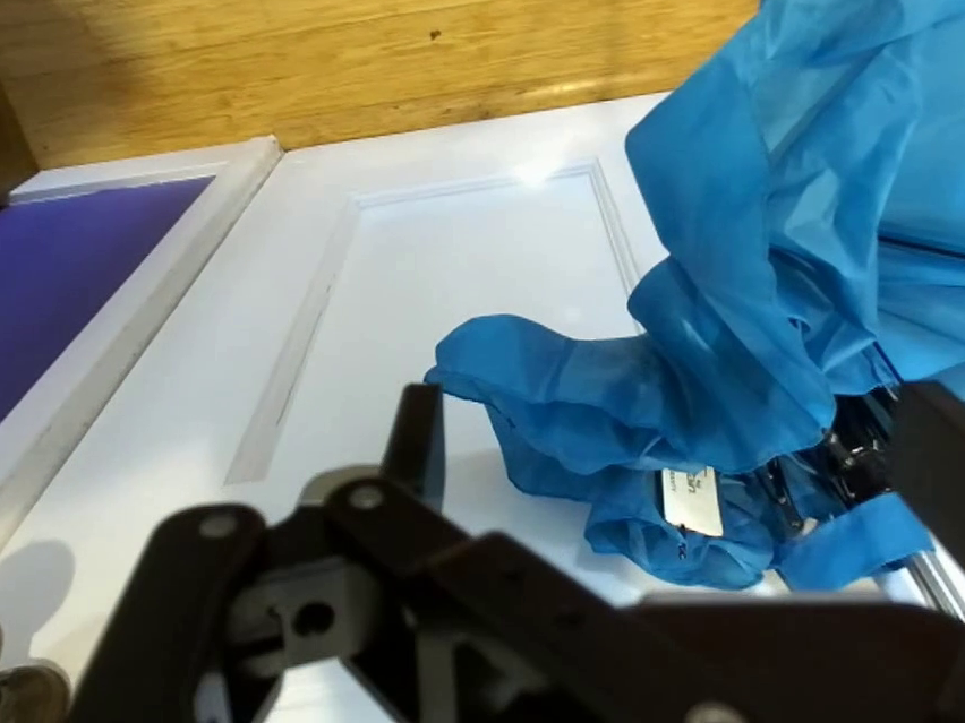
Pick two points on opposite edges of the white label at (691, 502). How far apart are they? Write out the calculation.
Physical span: about 2.6 cm
Opposite edges: (690, 474), (693, 529)
Apparent span = sqrt((693 - 690)^2 + (529 - 474)^2) = 55 px
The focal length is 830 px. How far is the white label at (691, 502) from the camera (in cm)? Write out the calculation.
Depth = focal length * physical span / apparent span = 830 * 2.6 / 55 = 39.2 cm
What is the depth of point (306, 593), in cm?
11.2
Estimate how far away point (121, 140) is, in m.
1.211
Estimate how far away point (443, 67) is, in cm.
117.9
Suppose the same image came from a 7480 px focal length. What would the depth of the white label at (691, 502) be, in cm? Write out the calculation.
Depth = focal length * physical span / apparent span = 7480 * 2.6 / 55 = 353.6 cm
